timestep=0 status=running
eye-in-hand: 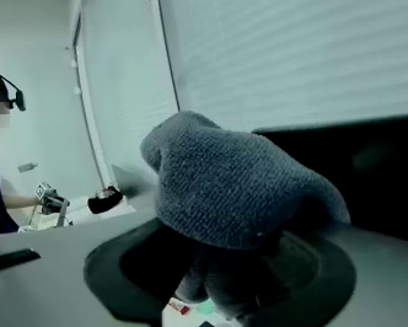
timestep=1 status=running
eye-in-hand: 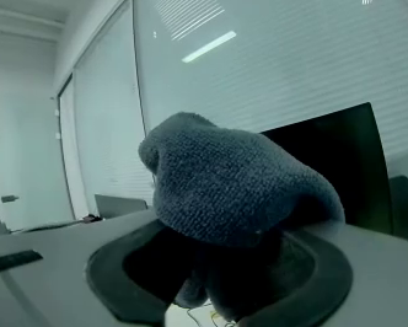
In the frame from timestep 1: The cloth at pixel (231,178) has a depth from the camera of 0.07m.
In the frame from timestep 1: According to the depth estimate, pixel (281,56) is 0.51m from the camera.
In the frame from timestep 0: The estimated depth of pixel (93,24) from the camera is 0.92m.
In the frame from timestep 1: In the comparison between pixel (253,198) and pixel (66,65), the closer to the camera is pixel (253,198).
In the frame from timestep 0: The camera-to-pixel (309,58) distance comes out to 0.21m.
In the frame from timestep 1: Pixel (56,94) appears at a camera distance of 2.29m.
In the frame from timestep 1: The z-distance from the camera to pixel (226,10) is 0.58m.
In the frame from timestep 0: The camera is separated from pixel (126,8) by 0.52m.
